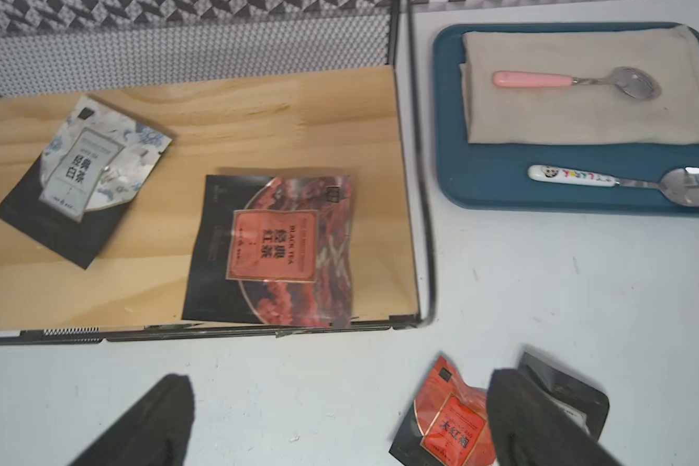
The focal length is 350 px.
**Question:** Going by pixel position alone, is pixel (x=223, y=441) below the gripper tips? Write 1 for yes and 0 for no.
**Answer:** 1

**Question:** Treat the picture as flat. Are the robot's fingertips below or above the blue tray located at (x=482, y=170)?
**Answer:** below

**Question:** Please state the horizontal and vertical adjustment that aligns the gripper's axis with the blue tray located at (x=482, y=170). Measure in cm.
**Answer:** 18.4 centimetres right and 7.4 centimetres down

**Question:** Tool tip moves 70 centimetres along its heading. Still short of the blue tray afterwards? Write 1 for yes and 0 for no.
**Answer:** 0

